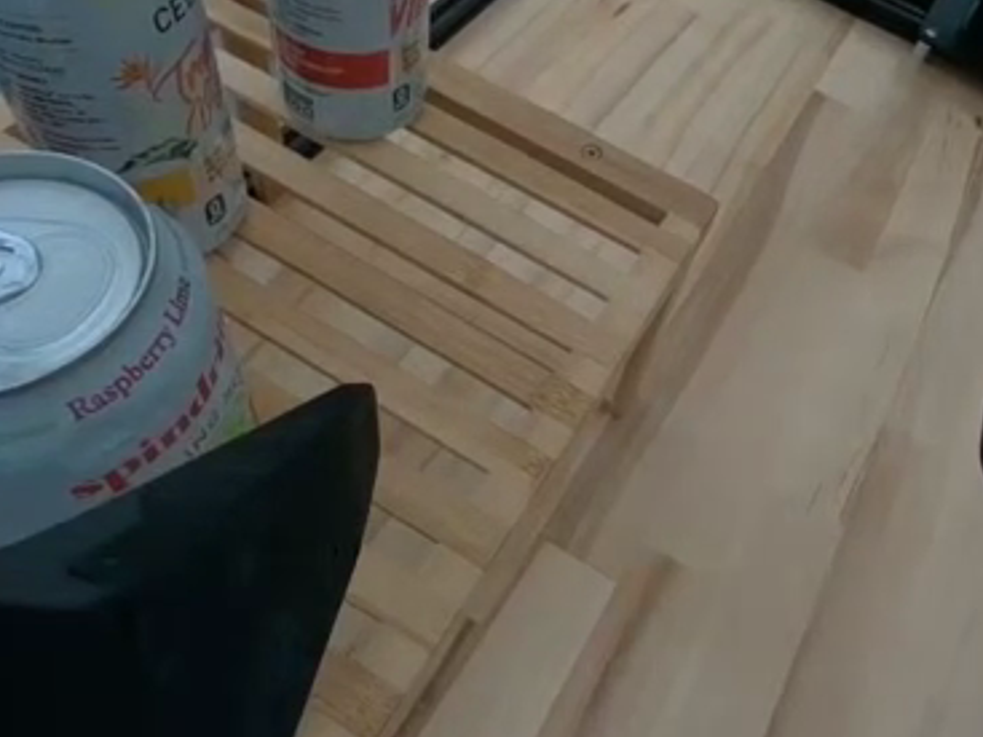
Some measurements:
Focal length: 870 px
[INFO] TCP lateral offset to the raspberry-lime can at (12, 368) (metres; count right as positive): -0.112
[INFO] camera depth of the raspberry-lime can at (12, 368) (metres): 0.144
